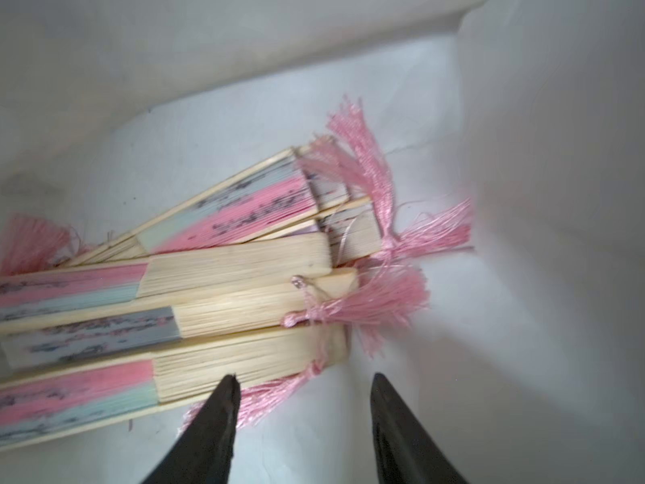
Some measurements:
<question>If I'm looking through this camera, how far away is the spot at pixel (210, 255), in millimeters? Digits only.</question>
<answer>160</answer>
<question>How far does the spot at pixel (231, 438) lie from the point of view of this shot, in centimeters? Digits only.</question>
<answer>9</answer>
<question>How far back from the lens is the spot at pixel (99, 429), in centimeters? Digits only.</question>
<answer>17</answer>
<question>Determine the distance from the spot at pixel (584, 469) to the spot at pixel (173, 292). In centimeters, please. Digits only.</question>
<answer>22</answer>
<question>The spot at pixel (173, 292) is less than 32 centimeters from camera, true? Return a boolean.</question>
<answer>true</answer>
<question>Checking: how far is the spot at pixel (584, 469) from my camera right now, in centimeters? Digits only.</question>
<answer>13</answer>
